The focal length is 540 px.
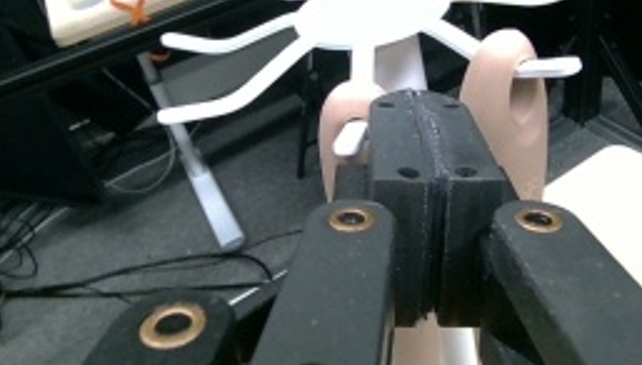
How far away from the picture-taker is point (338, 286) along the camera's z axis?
65 millimetres

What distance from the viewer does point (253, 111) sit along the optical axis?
2098 millimetres

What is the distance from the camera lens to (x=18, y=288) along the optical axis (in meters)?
1.660

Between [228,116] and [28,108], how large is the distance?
739 millimetres

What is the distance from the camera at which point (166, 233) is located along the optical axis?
5.557 feet

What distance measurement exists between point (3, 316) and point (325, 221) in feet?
5.842

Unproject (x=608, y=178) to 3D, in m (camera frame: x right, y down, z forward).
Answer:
(0.341, -0.004, 0.613)

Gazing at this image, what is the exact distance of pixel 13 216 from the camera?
190.0 centimetres

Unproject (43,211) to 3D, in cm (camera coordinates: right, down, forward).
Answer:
(-90.4, 8.9, 189.4)

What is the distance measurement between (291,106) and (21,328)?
1081 millimetres

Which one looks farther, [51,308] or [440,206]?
[51,308]

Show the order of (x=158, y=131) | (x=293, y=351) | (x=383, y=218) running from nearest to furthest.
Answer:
(x=293, y=351) → (x=383, y=218) → (x=158, y=131)

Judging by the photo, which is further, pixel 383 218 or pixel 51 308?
pixel 51 308

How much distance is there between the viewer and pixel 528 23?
1495 mm

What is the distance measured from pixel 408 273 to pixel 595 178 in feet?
2.013

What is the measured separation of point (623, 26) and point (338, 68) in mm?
870

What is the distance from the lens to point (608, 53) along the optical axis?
1.417 meters

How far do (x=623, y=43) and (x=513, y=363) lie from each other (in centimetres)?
173.9

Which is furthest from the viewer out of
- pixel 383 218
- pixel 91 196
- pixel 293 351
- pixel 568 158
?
pixel 91 196

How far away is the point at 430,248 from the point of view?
92 mm

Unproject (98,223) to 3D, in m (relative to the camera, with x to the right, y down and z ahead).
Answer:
(-0.691, 0.125, 1.799)

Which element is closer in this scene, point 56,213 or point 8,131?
point 8,131

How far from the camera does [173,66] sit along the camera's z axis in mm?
1630
